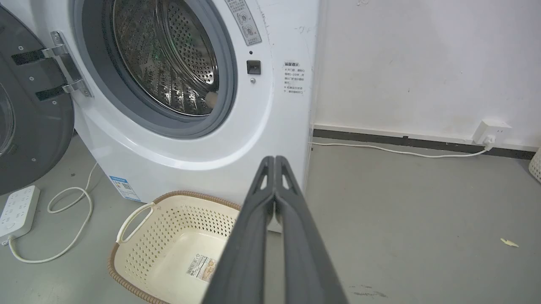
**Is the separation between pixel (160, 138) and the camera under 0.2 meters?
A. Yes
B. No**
B

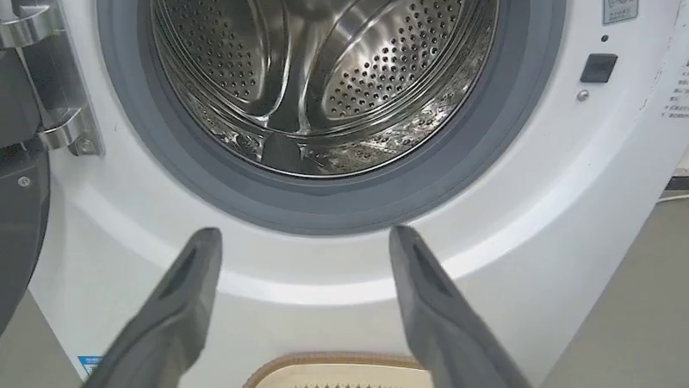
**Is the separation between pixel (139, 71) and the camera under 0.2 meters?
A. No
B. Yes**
A

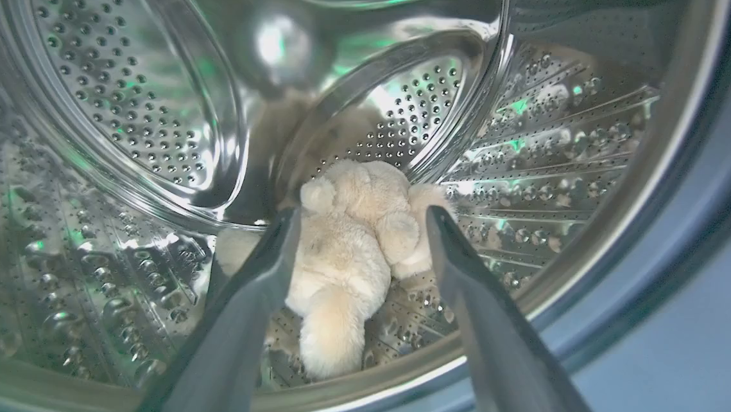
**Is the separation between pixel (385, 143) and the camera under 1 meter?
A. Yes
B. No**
A

